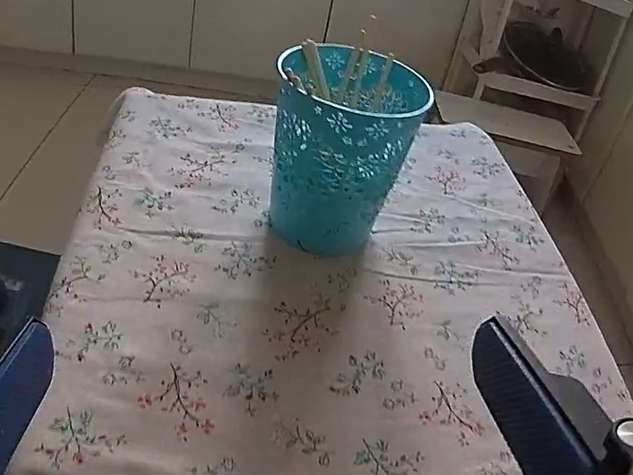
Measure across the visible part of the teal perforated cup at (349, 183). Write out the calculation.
Actual size ≈ 16.3 cm
Edge pixels: (346, 253), (355, 82)
Apparent size = sqrt((355 - 346)^2 + (253 - 82)^2) = 171 px
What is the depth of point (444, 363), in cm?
39.0
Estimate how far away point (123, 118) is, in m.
0.61
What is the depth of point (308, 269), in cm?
46.3
